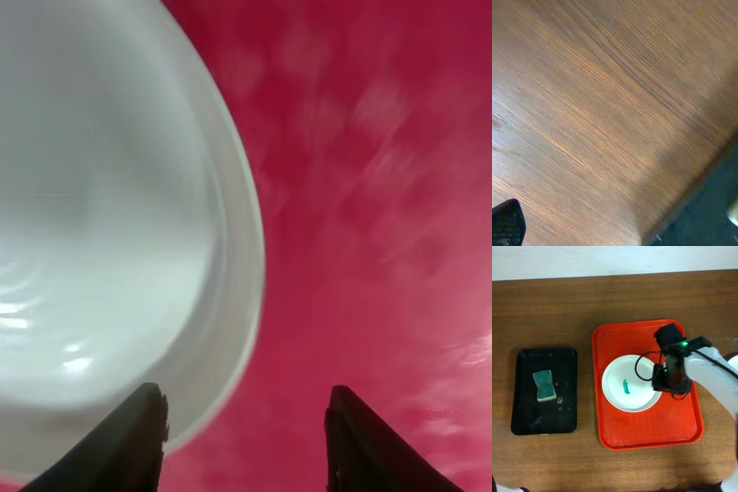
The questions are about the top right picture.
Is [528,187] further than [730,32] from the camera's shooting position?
Yes

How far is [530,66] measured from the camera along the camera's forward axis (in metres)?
0.313

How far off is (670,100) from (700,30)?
0.080 m

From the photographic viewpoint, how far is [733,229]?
1.023ft

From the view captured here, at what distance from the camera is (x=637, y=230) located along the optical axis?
32.9cm

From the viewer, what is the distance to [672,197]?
31.7 cm

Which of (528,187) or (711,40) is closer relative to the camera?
(711,40)

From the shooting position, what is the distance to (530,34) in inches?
12.10

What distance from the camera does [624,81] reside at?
30.3cm

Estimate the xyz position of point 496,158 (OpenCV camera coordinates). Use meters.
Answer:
(-0.126, 0.038, 0.335)

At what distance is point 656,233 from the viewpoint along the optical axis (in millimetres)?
324

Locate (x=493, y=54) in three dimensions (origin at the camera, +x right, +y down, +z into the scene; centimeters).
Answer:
(-12.4, -7.2, 31.6)

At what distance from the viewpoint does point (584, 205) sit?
33.2cm

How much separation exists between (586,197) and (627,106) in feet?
0.372

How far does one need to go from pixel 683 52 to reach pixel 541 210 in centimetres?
23.7

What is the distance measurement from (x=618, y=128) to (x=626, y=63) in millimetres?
70

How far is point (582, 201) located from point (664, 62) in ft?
0.590

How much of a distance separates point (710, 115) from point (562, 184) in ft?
0.597

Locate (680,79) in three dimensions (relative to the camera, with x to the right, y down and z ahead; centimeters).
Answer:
(7.0, -4.7, 29.5)

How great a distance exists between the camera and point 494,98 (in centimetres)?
32.4

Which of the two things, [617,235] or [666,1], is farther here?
[617,235]
